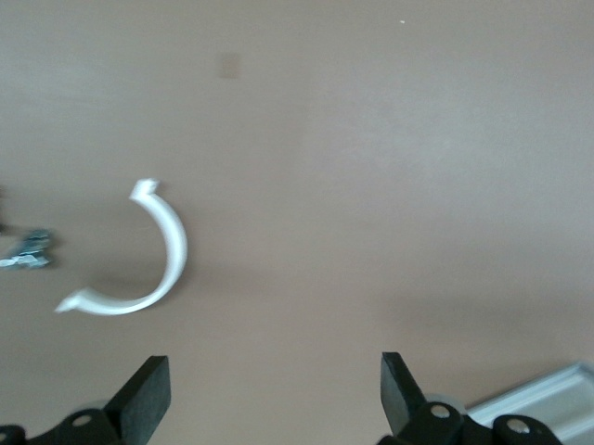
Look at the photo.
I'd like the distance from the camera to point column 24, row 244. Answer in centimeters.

Roughly 43.8 centimeters from the viewpoint.

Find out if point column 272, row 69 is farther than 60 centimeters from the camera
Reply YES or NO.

NO.

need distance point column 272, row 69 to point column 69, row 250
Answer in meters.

0.337 meters

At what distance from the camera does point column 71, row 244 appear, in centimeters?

44.7 centimeters from the camera.

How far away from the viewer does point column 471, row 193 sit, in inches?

Somewhere near 18.6 inches.

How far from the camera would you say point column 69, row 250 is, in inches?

Looks like 17.6 inches.

